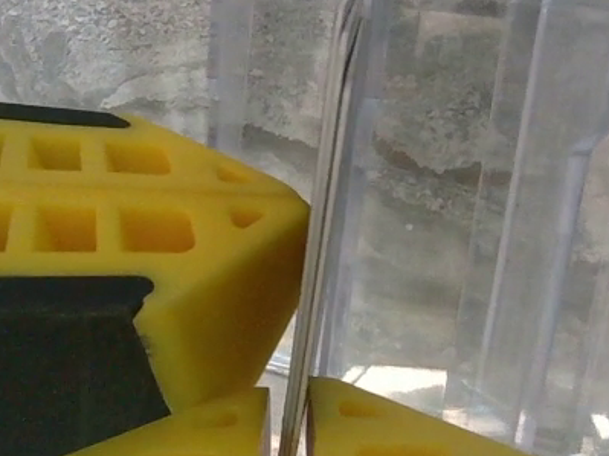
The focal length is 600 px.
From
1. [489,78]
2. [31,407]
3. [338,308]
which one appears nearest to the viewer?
[31,407]

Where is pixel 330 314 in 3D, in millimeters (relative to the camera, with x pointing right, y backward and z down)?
(7, -160, 23)

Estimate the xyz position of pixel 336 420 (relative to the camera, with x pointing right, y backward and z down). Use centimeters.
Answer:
(0.4, -7.9, 2.5)

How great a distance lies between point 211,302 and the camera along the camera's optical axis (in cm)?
7.8

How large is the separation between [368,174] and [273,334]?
0.064 m

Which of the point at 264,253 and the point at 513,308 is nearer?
the point at 264,253

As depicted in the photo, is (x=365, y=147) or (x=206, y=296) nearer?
(x=206, y=296)

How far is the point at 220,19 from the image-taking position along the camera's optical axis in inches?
6.08

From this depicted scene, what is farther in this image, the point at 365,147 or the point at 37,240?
the point at 365,147

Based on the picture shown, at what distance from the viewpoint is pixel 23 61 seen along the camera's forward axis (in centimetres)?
18.1

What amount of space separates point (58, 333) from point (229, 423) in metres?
0.025

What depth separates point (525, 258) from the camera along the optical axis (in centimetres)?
14.0

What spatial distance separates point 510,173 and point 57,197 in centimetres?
9.9

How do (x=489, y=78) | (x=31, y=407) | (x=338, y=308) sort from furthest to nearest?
(x=338, y=308) → (x=489, y=78) → (x=31, y=407)

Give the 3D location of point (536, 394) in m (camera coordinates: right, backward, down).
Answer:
(0.055, -0.146, 0.039)

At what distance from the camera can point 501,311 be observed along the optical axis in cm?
14.5

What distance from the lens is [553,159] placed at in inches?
5.25

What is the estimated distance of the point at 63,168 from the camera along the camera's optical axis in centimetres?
9.6

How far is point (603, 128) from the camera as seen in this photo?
12.9 centimetres

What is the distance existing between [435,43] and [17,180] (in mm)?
96

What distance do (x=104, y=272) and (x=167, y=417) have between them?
2.2 cm

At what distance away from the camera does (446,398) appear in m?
0.154

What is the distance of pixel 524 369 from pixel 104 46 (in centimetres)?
14.2
